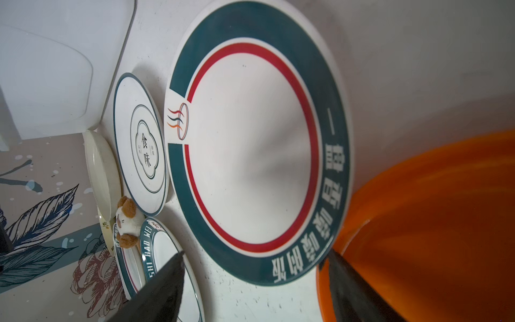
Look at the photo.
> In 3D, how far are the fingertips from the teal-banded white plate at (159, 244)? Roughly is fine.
The teal-banded white plate at (159, 244) is 26 cm away.
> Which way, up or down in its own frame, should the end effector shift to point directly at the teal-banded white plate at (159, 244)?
In the gripper's own frame, the vertical direction toward the teal-banded white plate at (159, 244) is down.
